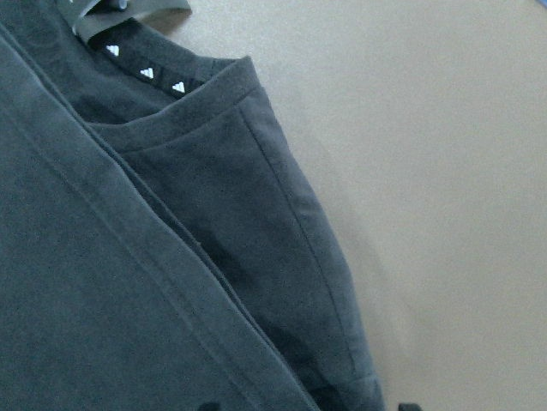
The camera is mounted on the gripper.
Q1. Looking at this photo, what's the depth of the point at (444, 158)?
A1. Its depth is about 18.3 cm.

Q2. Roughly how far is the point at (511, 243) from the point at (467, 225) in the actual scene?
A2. They're about 2.0 cm apart.

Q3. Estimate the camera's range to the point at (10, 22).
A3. I'd say 20.1 cm.

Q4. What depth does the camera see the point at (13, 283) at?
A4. The point at (13, 283) sits about 17.3 cm away.

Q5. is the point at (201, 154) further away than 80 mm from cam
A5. yes

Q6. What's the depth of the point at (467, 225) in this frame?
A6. It's roughly 17.7 cm from the lens.

